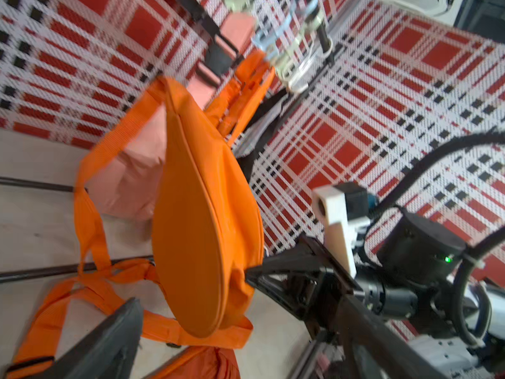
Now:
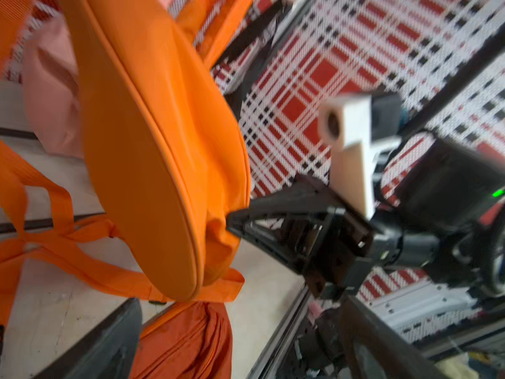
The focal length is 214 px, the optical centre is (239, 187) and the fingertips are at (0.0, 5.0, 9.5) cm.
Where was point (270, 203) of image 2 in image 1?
[278, 261]
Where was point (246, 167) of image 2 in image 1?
[260, 236]
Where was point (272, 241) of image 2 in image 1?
[280, 291]
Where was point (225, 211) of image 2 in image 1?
[244, 267]
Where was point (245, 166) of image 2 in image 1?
[260, 234]
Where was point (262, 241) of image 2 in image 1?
[271, 291]
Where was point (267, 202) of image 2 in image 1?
[275, 261]
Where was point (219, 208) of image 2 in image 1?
[240, 262]
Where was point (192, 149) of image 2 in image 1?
[228, 221]
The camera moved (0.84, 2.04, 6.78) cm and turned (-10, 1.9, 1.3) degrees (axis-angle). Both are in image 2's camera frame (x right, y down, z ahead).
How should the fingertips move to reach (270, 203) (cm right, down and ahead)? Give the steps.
Match in image 1: (278, 261)
Lens distortion: small, but non-square pixels can throw off triangulation
Estimated depth ~ 17.2 cm
Right of the camera = (x - centre x) * depth / focal length = (270 - 239) * 17.2 / 214 = 2.5 cm
Down from the camera = (y - centre y) * depth / focal length = (203 - 187) * 17.2 / 214 = 1.3 cm
From the fingertips = (right, down, depth) - fingertips = (2.5, 1.3, 17.2) - (0.0, 5.0, 9.5) = (2.5, -3.7, 7.7) cm
Between the fingers? no
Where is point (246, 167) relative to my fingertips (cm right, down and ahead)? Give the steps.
Match in image 1: (260, 236)
Lens distortion: small, but non-square pixels can throw off triangulation
Estimated depth ~ 15.7 cm
Right of the camera = (x - centre x) * depth / focal length = (246 - 239) * 15.7 / 214 = 0.5 cm
Down from the camera = (y - centre y) * depth / focal length = (167 - 187) * 15.7 / 214 = -1.5 cm
From the fingertips = (right, down, depth) - fingertips = (0.5, -1.5, 15.7) - (0.0, 5.0, 9.5) = (0.5, -6.5, 6.2) cm
Between the fingers? no
